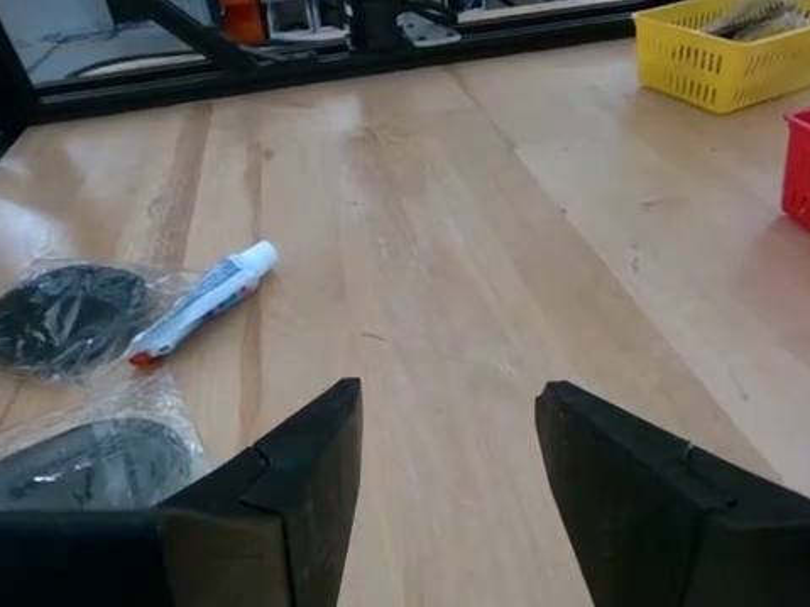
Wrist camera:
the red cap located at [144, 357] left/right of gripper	left
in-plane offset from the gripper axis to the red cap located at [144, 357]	left 5.1 in; down 2.3 in
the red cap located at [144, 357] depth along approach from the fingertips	5.5 in
